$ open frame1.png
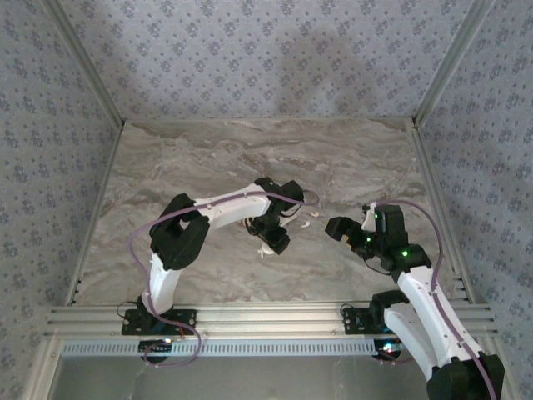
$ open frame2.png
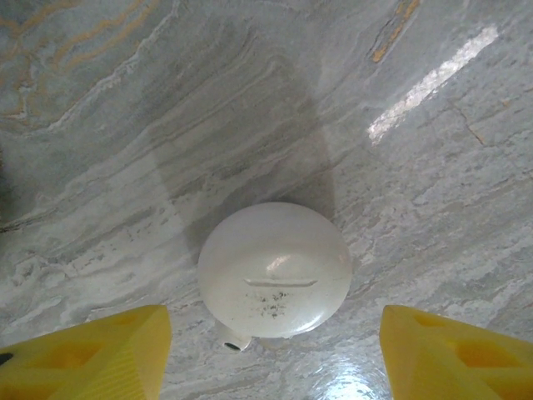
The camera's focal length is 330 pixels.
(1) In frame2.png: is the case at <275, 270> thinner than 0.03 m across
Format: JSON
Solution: {"value": false}
